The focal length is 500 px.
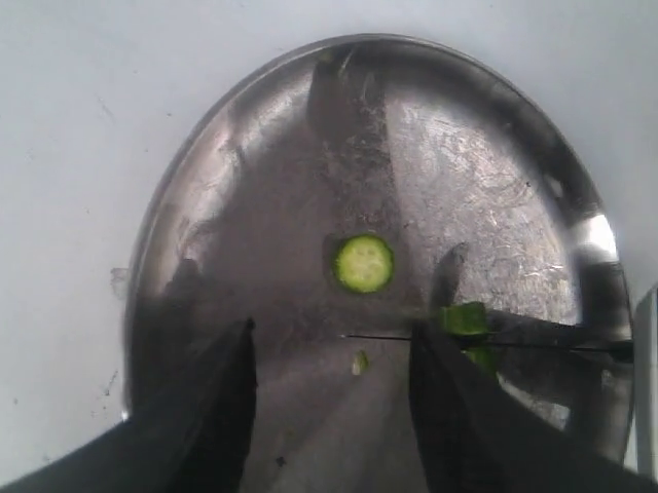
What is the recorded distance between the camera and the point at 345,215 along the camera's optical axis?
0.697ft

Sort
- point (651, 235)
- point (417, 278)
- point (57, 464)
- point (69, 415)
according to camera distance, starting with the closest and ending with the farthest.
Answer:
point (57, 464), point (69, 415), point (417, 278), point (651, 235)

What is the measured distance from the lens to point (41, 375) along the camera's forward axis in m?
0.155

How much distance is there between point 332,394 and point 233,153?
0.328 feet

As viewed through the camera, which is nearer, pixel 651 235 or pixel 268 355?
pixel 268 355

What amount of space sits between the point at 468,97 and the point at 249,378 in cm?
19.7

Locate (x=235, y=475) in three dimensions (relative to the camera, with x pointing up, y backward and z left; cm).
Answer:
(-4.9, -10.0, 1.8)

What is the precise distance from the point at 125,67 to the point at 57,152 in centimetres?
4.1

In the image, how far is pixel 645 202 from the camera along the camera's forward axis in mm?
314

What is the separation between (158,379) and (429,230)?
12.9 centimetres

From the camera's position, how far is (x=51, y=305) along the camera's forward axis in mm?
161

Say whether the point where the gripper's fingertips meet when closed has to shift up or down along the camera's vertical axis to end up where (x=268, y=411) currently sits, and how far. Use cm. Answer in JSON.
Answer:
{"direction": "down", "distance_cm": 3.5}

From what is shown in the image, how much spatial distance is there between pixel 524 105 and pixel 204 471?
9.89 inches

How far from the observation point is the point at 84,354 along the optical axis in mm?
161

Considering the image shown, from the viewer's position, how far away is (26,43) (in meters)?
0.176

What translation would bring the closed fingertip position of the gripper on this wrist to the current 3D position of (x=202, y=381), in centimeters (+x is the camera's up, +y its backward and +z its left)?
(0.4, 3.1, 2.3)

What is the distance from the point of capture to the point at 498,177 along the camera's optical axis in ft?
0.844

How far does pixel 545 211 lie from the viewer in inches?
10.47

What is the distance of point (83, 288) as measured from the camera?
0.544 feet

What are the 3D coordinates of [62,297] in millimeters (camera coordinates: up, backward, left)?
(-24, -163, 84)

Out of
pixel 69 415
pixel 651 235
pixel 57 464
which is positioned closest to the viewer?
pixel 57 464

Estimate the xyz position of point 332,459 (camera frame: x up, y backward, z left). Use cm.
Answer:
(-8.7, -18.7, -0.2)

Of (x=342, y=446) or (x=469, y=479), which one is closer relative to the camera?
(x=469, y=479)

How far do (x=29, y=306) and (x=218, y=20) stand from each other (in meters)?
0.131

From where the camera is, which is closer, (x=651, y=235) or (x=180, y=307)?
(x=180, y=307)

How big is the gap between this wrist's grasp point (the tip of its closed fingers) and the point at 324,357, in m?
0.077

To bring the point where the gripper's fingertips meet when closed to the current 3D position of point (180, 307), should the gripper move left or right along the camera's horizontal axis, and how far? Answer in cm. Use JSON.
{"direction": "left", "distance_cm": 5.2}
